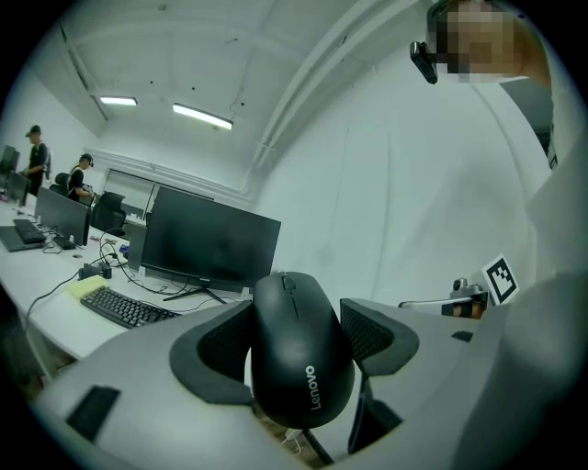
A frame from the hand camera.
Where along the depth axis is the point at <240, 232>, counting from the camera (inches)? Close to 24 in.
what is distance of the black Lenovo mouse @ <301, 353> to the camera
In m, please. I'd say 0.06 m.
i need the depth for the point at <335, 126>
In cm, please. Roughly 103 cm.
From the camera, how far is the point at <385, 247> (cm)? Close to 46 cm.
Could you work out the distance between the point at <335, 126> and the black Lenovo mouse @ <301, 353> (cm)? I get 147 cm.
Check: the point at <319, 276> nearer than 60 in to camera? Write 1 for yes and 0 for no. 1
